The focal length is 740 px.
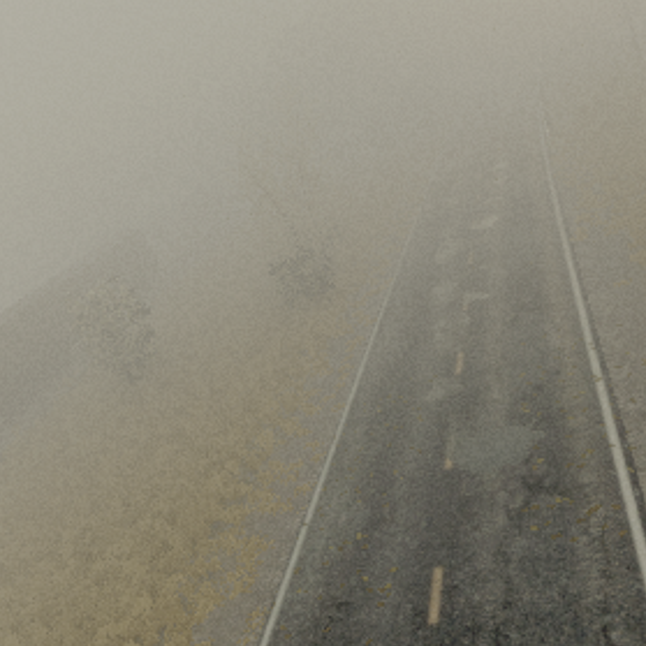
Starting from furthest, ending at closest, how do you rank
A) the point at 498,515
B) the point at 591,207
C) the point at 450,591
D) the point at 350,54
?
the point at 350,54 → the point at 591,207 → the point at 498,515 → the point at 450,591

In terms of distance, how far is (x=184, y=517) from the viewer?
21783 millimetres

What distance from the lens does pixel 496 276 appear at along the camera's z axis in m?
30.1

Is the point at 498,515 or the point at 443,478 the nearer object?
the point at 498,515

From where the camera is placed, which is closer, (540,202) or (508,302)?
(508,302)

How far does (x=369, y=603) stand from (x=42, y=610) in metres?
9.56

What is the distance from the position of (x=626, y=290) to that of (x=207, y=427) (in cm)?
1456

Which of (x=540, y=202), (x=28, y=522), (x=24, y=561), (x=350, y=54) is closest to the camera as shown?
(x=24, y=561)

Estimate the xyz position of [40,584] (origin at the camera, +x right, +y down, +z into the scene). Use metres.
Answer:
(-8.26, 7.64, 20.62)

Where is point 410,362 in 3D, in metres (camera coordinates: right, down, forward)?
(2.71, 1.31, 25.80)

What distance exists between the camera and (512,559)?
50.5 feet

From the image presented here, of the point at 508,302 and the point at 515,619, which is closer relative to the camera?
the point at 515,619

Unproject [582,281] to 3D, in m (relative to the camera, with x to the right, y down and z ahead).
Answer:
(8.45, -1.44, 27.14)

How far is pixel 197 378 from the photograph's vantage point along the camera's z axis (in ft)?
108

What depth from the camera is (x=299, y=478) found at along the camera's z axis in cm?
2189

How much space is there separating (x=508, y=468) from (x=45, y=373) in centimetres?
3085

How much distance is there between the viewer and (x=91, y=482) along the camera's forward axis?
2736 cm

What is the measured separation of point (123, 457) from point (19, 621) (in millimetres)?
8209

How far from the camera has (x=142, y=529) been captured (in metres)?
22.1

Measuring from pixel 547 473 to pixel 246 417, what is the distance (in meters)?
12.0
